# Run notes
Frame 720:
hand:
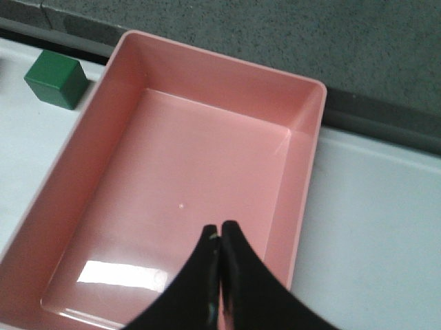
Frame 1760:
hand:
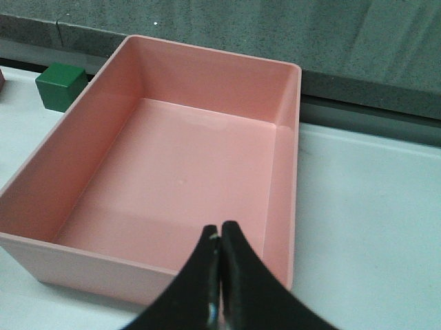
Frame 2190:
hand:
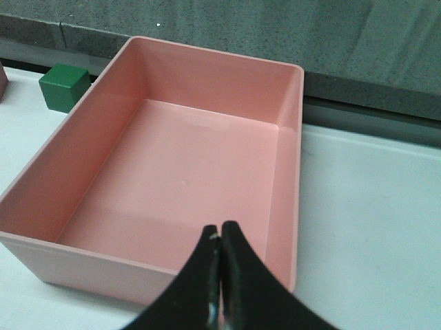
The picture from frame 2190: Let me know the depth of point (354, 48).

52.6 centimeters.

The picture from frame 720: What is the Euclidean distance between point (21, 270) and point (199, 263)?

28.7 centimeters.

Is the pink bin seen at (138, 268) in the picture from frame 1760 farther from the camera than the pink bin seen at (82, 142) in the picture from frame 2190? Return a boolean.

False

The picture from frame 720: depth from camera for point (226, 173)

43.7 centimeters.

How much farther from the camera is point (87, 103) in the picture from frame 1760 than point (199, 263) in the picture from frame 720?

29.2 centimeters.

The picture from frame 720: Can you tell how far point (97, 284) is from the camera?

36.6 centimeters.

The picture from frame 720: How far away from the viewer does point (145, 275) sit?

37.6 centimeters.

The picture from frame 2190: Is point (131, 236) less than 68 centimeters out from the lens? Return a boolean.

True

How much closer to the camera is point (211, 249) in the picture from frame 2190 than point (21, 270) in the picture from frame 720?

21.1 centimeters.

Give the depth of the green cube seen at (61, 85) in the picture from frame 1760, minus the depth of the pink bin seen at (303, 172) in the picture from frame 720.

10.9 centimeters.

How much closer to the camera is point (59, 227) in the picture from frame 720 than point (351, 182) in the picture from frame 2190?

11.1 centimeters.

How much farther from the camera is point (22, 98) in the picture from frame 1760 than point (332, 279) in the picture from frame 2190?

14.0 centimeters.

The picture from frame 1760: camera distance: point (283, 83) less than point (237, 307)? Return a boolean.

False

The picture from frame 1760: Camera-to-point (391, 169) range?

48.8 centimeters.

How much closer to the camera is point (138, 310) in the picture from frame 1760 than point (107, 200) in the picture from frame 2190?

7.8 centimeters.

